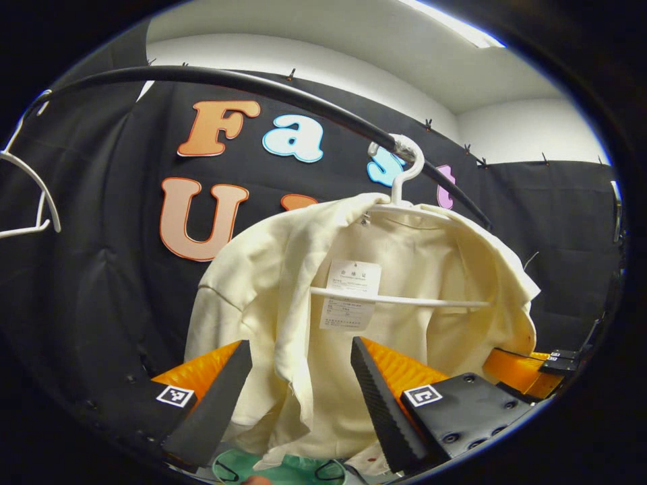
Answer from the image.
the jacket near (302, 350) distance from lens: 7.1 in.
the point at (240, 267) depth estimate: 8.1 in.
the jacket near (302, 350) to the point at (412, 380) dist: 4.9 in.
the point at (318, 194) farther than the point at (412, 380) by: 25.0 in.
